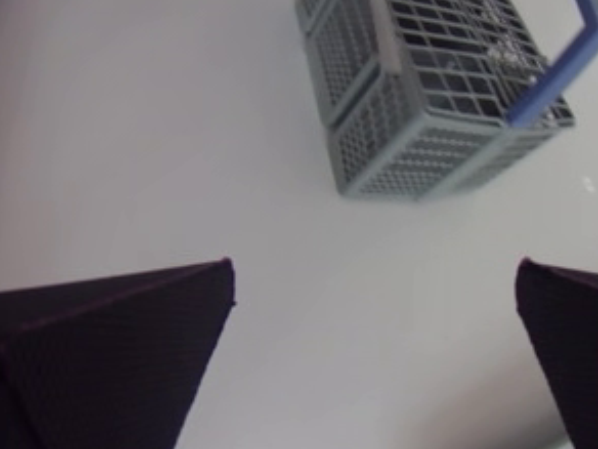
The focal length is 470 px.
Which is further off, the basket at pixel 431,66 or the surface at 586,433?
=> The basket at pixel 431,66.
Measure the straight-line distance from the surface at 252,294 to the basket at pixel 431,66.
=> About 18.0 cm.
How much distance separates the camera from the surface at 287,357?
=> About 28.8 cm.
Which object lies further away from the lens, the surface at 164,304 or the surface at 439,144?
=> The surface at 439,144.
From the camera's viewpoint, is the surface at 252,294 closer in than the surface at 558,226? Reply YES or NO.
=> YES.
